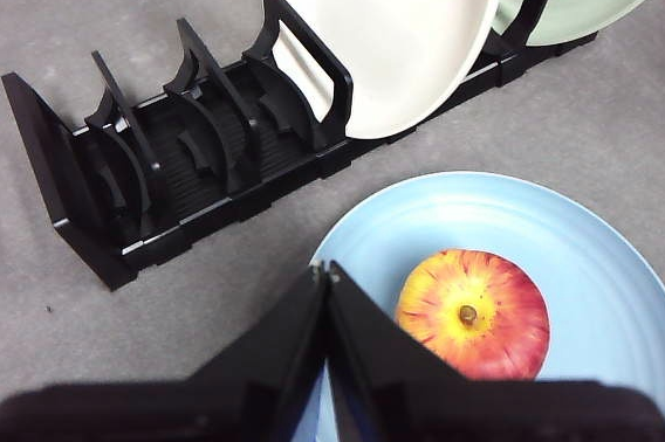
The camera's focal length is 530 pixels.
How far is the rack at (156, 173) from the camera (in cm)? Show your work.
Actual size ~ 17.4 cm
Opposite edges: (41, 192), (322, 43)
Size in pixels = sqrt((322 - 41)**2 + (192 - 43)**2) = 318 px
Distance from the camera = focal length * actual size / size in pixels = 530 * 17.4 / 318 = 29.0 cm
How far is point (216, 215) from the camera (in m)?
0.328
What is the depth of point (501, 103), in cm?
39.2
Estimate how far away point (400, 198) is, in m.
0.326
